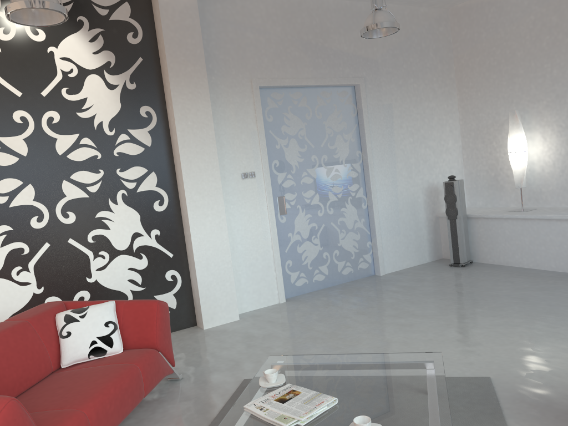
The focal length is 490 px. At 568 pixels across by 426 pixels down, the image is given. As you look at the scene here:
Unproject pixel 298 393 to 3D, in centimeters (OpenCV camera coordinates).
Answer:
(7, 95, 258)

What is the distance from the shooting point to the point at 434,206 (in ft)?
22.6

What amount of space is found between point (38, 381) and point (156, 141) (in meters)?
2.57

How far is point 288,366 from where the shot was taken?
304 cm

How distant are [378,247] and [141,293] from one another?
3040mm

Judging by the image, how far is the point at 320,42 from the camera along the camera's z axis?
592 centimetres

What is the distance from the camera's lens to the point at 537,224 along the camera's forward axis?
5685 mm

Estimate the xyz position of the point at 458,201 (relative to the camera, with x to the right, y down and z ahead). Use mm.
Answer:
(2224, -145, 6272)

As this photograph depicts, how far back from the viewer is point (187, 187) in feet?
16.1

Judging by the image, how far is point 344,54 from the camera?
609 cm

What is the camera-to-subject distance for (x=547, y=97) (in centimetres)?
598

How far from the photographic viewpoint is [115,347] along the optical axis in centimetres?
336

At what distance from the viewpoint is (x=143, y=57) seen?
4.87 metres

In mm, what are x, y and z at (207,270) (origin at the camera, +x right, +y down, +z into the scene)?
(-778, 591, 5015)

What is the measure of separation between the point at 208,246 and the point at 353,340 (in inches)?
69.2

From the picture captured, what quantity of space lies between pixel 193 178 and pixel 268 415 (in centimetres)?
298

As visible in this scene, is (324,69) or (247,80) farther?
(324,69)

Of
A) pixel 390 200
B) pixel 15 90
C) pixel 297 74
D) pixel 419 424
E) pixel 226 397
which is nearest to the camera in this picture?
pixel 419 424

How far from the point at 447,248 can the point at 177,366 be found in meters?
4.31

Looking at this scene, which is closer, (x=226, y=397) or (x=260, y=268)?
(x=226, y=397)

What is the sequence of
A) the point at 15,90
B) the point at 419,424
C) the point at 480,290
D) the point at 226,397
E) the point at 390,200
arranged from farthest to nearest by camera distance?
the point at 390,200, the point at 480,290, the point at 15,90, the point at 226,397, the point at 419,424

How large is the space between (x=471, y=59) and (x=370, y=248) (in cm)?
300
